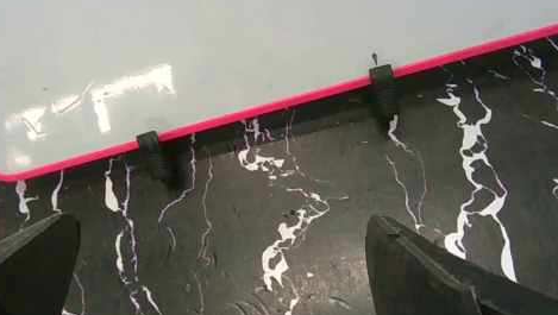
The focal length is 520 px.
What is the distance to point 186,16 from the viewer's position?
0.292 metres

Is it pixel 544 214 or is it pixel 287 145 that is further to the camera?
pixel 287 145

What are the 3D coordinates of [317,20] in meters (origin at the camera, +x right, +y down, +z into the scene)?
(0.021, -0.078, 0.298)

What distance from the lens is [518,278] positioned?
0.293 metres

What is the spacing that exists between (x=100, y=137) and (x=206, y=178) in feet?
0.245

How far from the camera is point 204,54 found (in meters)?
0.304

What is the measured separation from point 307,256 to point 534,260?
0.127 meters

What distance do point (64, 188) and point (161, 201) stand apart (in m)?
0.076

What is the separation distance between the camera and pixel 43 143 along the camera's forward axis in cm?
33.1

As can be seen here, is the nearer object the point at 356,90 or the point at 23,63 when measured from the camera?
the point at 23,63

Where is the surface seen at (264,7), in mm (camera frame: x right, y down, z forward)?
(-9, -84, 292)

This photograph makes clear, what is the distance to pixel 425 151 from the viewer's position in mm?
326

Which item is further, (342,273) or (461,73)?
(461,73)

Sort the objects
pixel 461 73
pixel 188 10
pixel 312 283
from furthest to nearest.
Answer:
pixel 461 73 > pixel 312 283 > pixel 188 10

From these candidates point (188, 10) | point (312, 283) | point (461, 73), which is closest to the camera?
point (188, 10)

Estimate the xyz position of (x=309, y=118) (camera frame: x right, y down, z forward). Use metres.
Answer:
(0.020, -0.026, 0.347)

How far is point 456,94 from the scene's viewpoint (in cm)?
33.5

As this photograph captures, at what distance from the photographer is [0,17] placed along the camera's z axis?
286 millimetres

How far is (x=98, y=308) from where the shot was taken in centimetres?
32.7

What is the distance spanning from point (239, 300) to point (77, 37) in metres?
0.185

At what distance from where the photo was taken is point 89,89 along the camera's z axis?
0.313 meters

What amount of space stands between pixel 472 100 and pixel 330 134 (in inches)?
3.59

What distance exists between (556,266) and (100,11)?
292 millimetres
